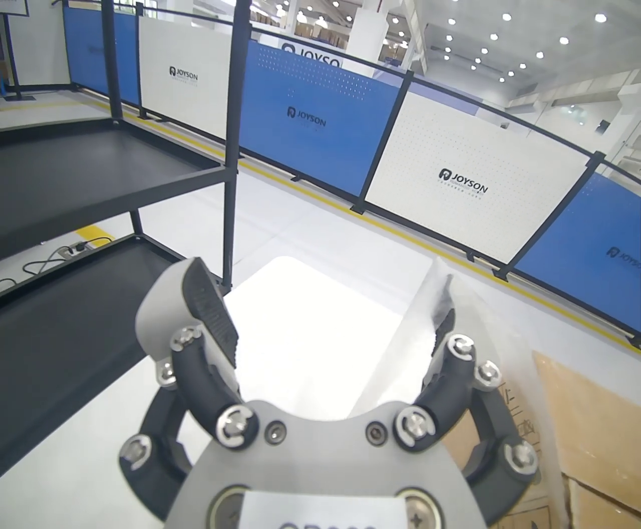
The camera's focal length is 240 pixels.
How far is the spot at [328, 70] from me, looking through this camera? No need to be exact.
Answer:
About 1.9 m from the camera.
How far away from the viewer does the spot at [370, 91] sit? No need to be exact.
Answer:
The depth is 1.9 m.
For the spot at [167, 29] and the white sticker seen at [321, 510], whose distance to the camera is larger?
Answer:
The spot at [167, 29] sits farther back.
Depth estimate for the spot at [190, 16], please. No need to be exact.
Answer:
2.0 m or so.
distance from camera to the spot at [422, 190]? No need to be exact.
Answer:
That's 2.1 m.
